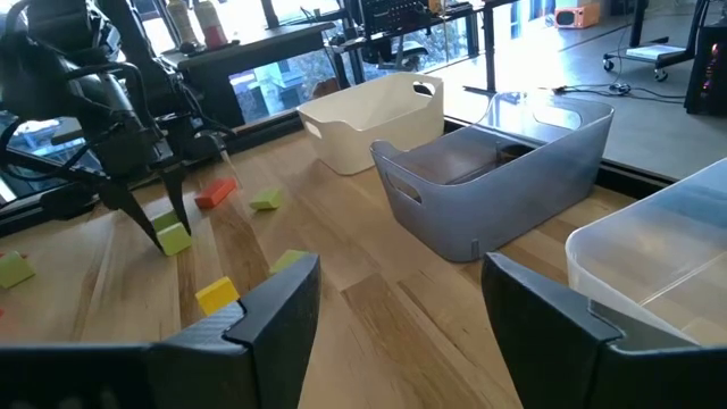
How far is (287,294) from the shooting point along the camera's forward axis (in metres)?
0.08

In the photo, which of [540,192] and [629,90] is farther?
[629,90]

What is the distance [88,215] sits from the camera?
58.5cm

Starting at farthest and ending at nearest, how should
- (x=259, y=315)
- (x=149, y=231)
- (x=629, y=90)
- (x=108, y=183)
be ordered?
(x=629, y=90)
(x=149, y=231)
(x=108, y=183)
(x=259, y=315)

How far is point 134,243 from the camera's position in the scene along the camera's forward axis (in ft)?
1.54

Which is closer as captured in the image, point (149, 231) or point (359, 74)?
point (149, 231)

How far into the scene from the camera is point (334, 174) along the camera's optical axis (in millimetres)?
526

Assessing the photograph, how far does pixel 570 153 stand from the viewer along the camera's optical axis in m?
0.31

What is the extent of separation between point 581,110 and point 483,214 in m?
0.17

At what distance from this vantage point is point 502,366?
231mm

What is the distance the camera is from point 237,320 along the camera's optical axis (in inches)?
2.58

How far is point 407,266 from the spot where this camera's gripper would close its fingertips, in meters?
0.23

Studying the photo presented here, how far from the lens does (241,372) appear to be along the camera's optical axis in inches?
2.13

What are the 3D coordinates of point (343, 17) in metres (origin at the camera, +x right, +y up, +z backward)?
(-0.232, 1.616, -3.151)

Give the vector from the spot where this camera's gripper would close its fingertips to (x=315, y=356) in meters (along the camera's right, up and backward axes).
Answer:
(-0.051, -0.091, -0.159)

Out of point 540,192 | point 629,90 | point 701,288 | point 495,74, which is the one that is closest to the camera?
point 701,288

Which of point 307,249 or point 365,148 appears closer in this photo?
point 307,249

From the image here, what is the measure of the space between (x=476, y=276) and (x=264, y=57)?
993 millimetres

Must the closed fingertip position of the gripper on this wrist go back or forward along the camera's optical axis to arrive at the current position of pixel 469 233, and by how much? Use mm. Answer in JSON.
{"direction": "forward", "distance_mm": 191}

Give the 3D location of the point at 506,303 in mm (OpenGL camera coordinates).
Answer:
(33, -24, -90)

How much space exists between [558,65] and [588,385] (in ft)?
13.61

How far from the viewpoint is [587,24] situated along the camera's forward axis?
428.7 cm

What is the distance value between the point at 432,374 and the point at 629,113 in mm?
2926

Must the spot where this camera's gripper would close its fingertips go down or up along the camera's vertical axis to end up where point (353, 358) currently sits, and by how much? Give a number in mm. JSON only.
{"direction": "down", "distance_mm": 89}

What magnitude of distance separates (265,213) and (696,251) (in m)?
0.43

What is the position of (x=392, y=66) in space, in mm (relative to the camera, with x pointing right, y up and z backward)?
(205, 1310, -3462)

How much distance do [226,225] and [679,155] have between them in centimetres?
236.4
